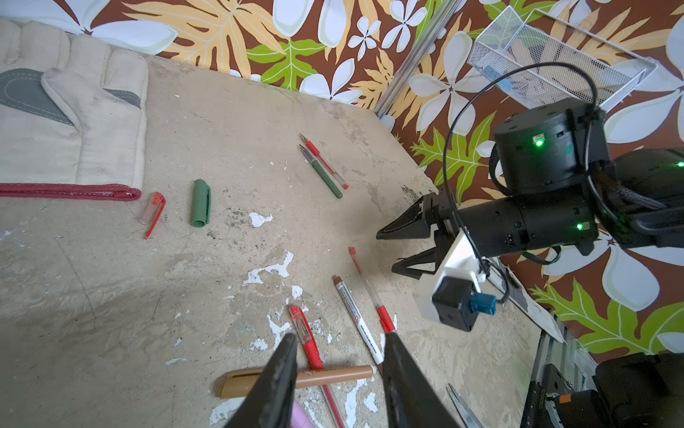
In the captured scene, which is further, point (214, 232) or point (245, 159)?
point (245, 159)

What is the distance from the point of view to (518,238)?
0.240 meters

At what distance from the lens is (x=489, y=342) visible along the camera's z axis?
0.398 m

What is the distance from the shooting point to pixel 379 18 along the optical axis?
23.61 inches

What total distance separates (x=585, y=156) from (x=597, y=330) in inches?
22.96

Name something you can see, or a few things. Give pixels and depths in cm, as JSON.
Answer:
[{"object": "red pen", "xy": [325, 163], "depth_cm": 45.1}]

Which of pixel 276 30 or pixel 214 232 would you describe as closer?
pixel 214 232

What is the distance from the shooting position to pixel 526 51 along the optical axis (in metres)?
0.564

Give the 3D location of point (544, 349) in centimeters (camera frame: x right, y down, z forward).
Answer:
(40.0, 25.2, 46.8)

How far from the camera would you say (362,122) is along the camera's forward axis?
68.7 centimetres

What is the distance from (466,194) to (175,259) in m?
0.715

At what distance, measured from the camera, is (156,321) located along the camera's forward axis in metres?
0.192

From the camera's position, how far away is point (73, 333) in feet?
0.543

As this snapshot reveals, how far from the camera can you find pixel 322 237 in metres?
0.341

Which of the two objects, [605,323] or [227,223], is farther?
[605,323]

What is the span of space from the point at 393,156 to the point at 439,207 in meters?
0.423

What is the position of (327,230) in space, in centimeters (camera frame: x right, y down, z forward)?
(-1.8, 2.6, 35.5)

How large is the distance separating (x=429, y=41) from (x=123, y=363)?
89.4 cm
